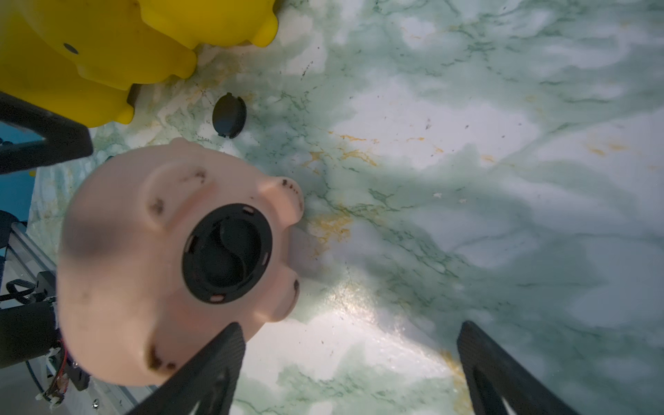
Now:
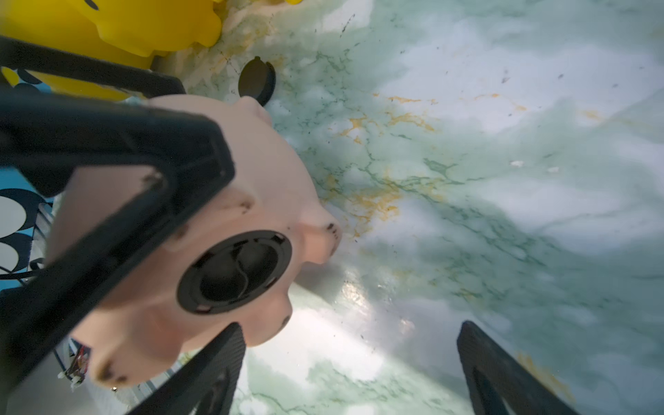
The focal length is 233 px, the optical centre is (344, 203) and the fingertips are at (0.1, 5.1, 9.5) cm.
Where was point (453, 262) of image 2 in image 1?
[392, 276]
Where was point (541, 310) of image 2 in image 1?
[456, 313]
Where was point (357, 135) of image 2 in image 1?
[316, 167]
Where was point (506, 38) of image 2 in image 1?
[429, 93]
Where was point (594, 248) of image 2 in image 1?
[491, 263]
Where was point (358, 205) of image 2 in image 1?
[318, 228]
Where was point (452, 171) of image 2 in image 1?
[390, 200]
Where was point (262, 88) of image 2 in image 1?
[234, 120]
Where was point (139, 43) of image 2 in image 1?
[118, 79]
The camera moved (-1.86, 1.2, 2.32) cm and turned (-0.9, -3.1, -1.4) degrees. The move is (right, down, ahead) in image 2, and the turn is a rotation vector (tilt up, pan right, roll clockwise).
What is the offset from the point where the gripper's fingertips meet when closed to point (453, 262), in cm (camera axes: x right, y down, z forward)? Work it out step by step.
In image 1: (392, 276)
Lens distortion: small
Without the rotation = (392, 276) rotated by (0.9, 3.1, 1.4) degrees = (403, 274)
Disparity in x = 403 − 453 = -50 px
Pixels from centre = 403 − 344 = 59 px
Depth = (focal length × move right − pixels from centre × move ahead) ÷ disparity = (233 × (-1.86) − 59 × 2.32) ÷ (-50) = (-433.38 − 136.88) ÷ (-50) = -570.26 ÷ (-50) = 11.4 cm
Right of the camera ≈ 5.3 cm
Down from the camera ≈ 2.7 cm
From the fingertips = (right, down, depth) − fingertips = (5.3, 2.7, 11.4) − (0.1, 5.1, 9.5) = (5.2, -2.4, 1.9) cm
Is that point where the fingertips would close? no
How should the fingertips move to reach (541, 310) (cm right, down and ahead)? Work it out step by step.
In image 1: (456, 313)
Lens distortion: small
Without the rotation = (456, 313) rotated by (0.9, 3.1, 1.4) degrees = (468, 314)
Disparity in x = 468 − 541 = -73 px
Pixels from centre = 468 − 344 = 124 px
Depth = (focal length × move right − pixels from centre × move ahead) ÷ disparity = (233 × (-1.86) − 124 × 2.32) ÷ (-73) = (-433.38 − 287.68) ÷ (-73) = -721.06 ÷ (-73) = 9.9 cm
Right of the camera ≈ 8.4 cm
Down from the camera ≈ 4.3 cm
From the fingertips = (right, down, depth) − fingertips = (8.4, 4.3, 9.9) − (0.1, 5.1, 9.5) = (8.3, -0.8, 0.4) cm
Is that point where the fingertips would close? no
